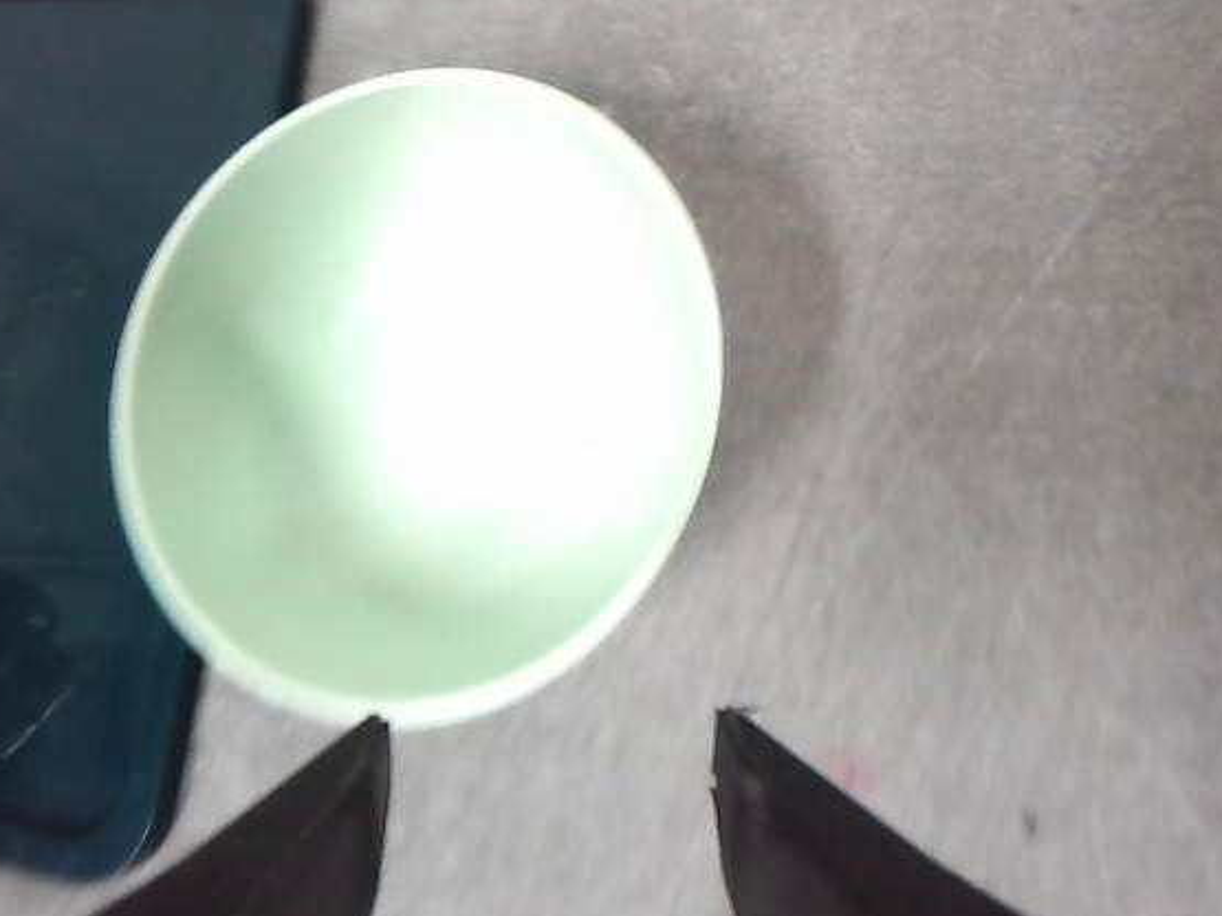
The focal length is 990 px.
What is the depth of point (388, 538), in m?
0.264
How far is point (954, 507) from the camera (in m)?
0.227
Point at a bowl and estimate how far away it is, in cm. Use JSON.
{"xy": [419, 375], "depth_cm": 27.0}
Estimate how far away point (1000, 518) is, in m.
0.224
